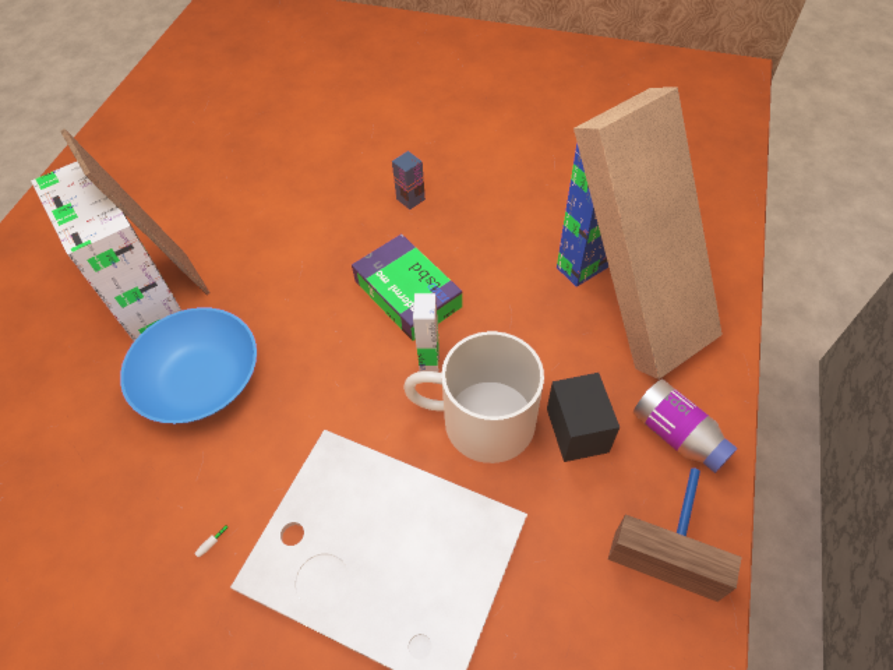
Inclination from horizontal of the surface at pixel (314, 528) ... 0 degrees
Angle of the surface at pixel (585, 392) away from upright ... 90 degrees
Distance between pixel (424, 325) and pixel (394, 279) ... 5 inches
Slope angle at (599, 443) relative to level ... 90 degrees
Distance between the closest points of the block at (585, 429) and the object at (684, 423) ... 1 inch
